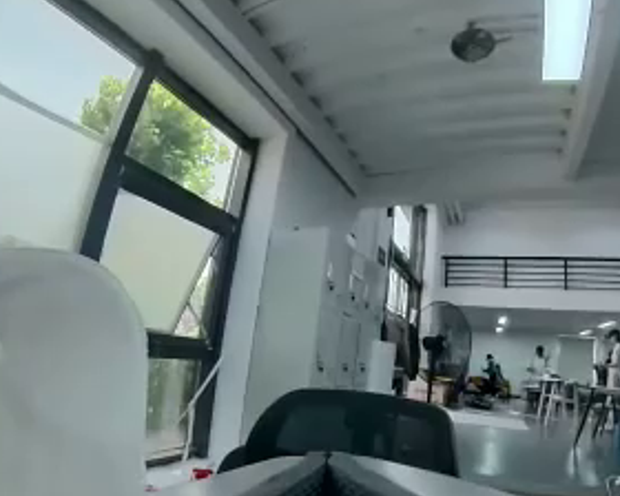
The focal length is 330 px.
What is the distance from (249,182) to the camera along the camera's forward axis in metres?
2.33

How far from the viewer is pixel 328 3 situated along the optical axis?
62.94 inches

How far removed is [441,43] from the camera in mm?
1707

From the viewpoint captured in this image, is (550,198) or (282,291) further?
(550,198)

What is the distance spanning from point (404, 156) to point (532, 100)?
117.8cm

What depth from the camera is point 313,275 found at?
1.84m

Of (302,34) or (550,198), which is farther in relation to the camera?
(550,198)

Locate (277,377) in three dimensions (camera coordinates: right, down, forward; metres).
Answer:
(-0.184, 0.720, 1.769)

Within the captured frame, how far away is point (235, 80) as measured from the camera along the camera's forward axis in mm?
1866

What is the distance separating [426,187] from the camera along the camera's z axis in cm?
295.7

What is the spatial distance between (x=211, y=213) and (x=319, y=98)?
3.758 feet

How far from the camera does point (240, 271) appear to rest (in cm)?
212.1

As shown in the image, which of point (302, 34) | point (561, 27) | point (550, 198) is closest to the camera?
point (561, 27)

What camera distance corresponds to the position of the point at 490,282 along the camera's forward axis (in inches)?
197.34

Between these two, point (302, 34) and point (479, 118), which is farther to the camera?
point (479, 118)

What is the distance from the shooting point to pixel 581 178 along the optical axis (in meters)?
2.28

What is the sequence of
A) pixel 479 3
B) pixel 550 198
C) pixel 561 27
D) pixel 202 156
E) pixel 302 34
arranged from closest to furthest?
pixel 561 27
pixel 479 3
pixel 302 34
pixel 202 156
pixel 550 198

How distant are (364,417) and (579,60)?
1.76 metres

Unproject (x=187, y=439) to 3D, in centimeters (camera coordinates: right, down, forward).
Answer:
(-80.7, 121.3, 187.6)

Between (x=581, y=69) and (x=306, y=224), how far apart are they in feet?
6.36

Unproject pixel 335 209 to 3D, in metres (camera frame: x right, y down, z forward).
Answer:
(0.223, -0.344, 2.940)

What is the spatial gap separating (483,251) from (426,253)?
98.1cm

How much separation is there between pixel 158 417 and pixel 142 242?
3.394 ft
